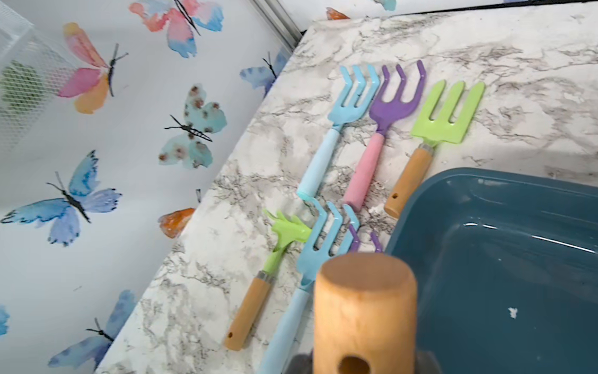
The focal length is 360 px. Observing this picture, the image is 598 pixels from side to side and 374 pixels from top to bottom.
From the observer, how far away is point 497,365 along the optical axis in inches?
10.71

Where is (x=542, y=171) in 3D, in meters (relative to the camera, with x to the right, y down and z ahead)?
(0.239, -0.014, 0.316)

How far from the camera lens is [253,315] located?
446 mm

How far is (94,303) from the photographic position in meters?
0.648

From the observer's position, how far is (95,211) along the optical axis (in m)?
0.620

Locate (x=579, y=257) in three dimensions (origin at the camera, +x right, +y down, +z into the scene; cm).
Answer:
(23.0, 5.4, 26.2)

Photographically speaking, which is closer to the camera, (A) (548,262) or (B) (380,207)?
(A) (548,262)

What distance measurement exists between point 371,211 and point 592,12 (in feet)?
1.080

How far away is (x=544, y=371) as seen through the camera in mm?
251

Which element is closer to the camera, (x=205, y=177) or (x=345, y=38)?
(x=345, y=38)

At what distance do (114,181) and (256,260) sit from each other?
287 mm

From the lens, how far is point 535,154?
328 mm

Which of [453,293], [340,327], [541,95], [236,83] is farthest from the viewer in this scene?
[236,83]

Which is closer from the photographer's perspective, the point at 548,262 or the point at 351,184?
the point at 548,262

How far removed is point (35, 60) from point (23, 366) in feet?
1.455

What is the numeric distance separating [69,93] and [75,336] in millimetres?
358

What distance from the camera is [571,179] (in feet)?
0.974

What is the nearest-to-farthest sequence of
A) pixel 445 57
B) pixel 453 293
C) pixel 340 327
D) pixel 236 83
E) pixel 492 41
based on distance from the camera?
1. pixel 340 327
2. pixel 453 293
3. pixel 492 41
4. pixel 445 57
5. pixel 236 83

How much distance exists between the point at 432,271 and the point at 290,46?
567mm

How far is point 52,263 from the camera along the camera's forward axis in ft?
1.967

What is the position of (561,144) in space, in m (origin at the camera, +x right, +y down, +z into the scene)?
(0.260, -0.040, 0.316)

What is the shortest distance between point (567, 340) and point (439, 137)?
0.751 feet

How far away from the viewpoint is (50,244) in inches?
23.35
